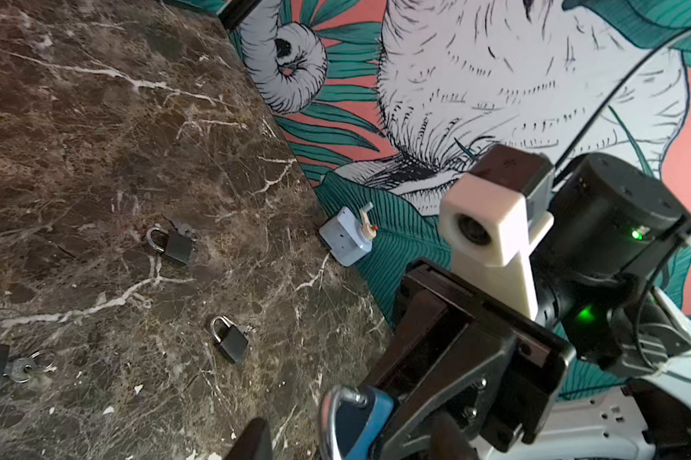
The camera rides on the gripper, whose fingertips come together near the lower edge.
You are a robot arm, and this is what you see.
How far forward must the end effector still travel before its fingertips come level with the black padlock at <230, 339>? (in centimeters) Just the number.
26.7
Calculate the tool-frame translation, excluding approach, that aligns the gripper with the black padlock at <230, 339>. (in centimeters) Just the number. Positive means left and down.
+12.6, +21.9
